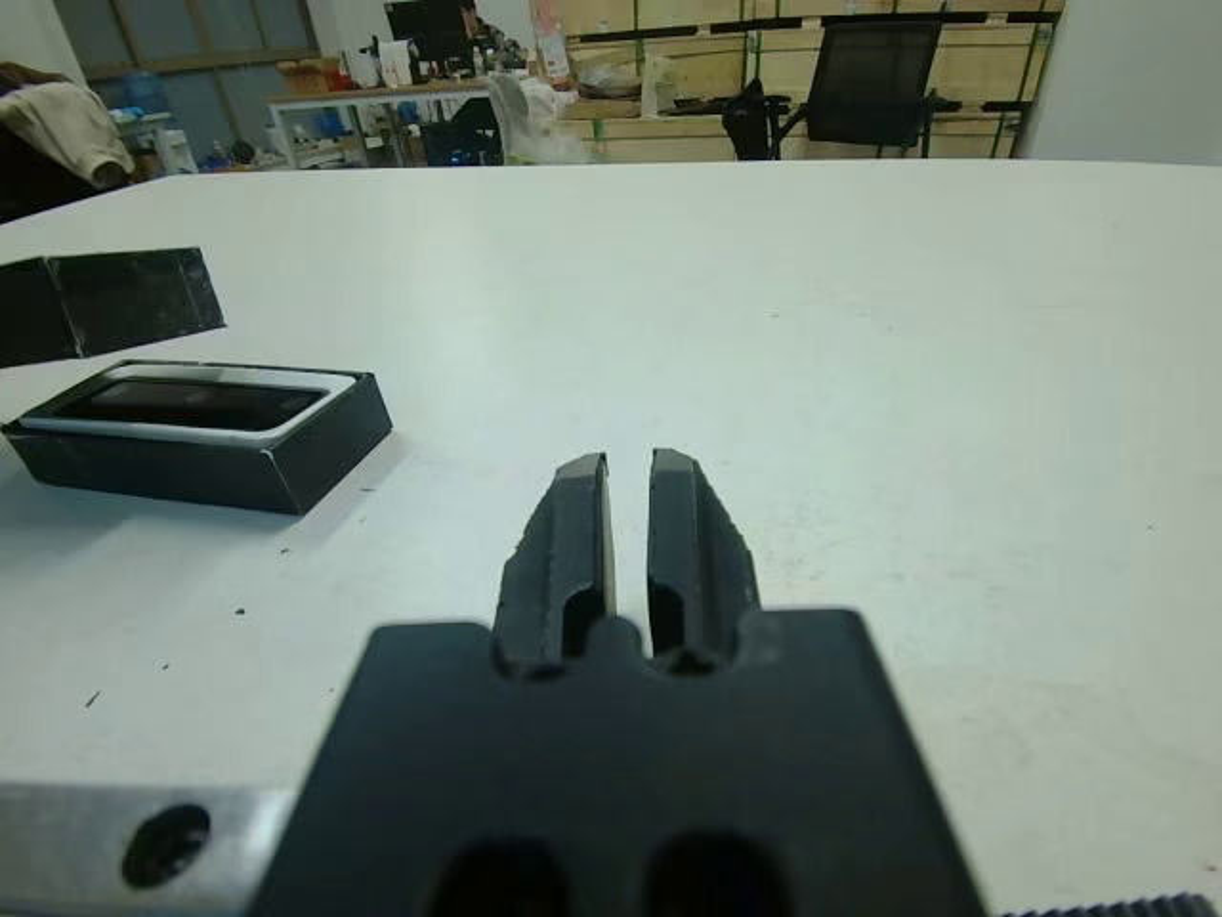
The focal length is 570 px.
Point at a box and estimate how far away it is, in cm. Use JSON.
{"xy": [287, 476], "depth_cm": 15.4}
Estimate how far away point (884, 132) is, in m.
1.963
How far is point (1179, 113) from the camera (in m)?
1.816
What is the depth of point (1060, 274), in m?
0.284
